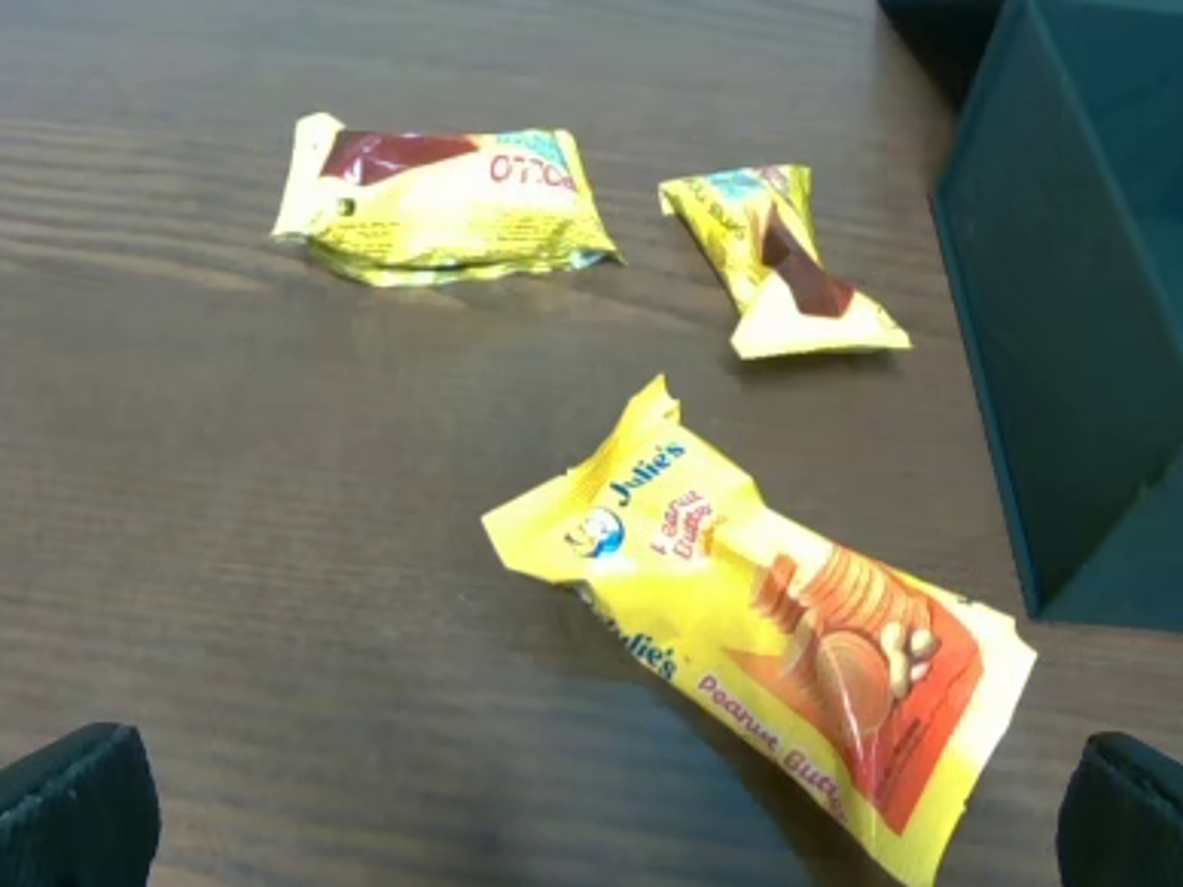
Measured end to end, the yellow Apollo cake packet at [416, 205] is approximately 9.5 centimetres.
Seen from the camera, the yellow Apollo cake packet at [416, 205] lies at a depth of 29.9 centimetres.
In reality, the yellow Apollo cake packet at [416, 205] is 4.6 centimetres wide.
